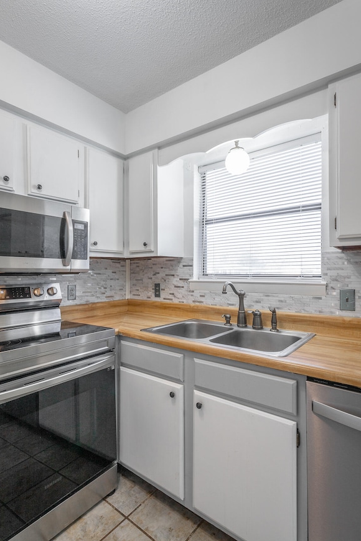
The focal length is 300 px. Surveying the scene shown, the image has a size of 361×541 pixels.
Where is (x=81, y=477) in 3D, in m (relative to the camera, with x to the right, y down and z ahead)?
(-0.51, 1.06, 1.52)

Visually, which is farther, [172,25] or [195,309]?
[195,309]

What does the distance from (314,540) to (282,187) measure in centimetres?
180

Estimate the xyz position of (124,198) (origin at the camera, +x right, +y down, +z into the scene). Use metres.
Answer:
(-0.44, -0.57, 2.40)

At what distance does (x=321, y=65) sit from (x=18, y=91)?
1605 millimetres

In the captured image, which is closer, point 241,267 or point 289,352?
point 289,352

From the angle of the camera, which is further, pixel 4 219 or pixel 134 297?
pixel 134 297

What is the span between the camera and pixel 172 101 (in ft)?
6.91

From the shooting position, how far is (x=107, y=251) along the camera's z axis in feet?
7.34

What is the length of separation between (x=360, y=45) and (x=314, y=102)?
266mm

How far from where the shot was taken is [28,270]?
1592 millimetres

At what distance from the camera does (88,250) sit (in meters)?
1.90

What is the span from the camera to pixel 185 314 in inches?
89.8

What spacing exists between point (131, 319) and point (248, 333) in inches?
34.5

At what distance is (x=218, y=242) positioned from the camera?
2.33 meters

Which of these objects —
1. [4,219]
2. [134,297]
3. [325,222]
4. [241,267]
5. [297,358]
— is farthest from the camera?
[134,297]

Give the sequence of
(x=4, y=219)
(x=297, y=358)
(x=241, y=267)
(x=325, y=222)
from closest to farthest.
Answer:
(x=297, y=358)
(x=4, y=219)
(x=325, y=222)
(x=241, y=267)

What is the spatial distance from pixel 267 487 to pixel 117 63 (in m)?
2.32

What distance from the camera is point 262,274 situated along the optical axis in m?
2.10

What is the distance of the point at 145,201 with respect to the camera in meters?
2.26

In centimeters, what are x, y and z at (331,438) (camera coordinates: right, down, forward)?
(53, 60, 107)

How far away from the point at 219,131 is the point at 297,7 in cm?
66

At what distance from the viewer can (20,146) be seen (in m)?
1.74
